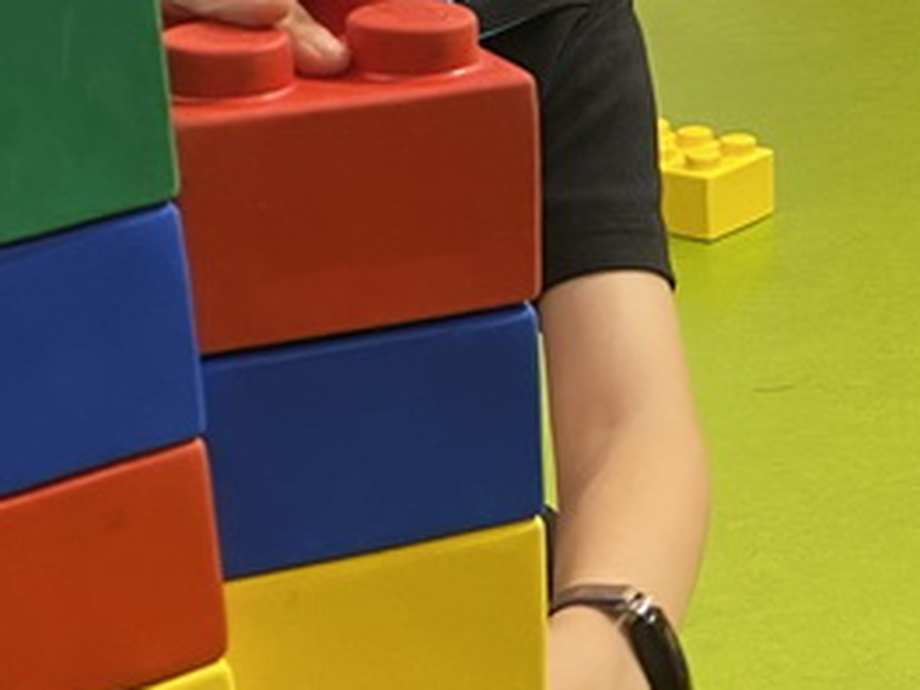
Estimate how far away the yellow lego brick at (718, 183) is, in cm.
264.8
